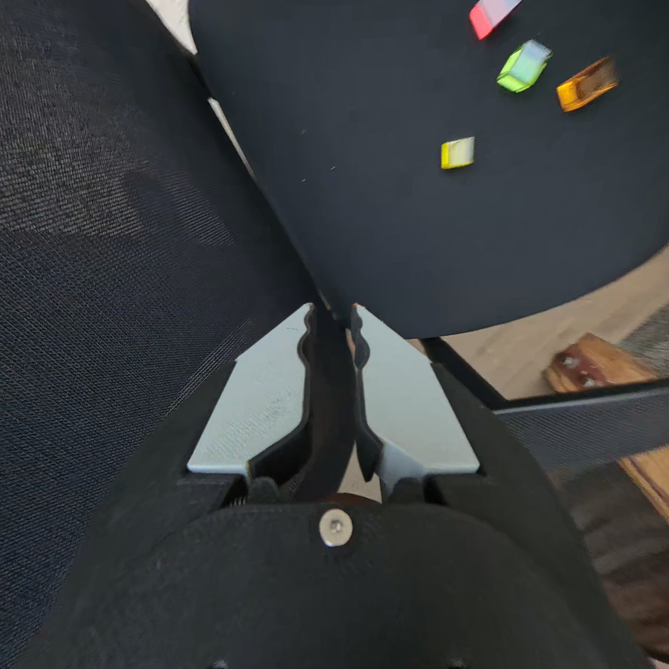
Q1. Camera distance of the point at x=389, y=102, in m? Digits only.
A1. 0.300

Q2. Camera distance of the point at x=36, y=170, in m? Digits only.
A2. 0.137

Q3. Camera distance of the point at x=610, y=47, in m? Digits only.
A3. 0.255

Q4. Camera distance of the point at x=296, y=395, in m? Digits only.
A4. 0.082

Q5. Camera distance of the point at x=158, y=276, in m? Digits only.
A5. 0.181

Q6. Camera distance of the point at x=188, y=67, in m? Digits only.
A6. 0.277

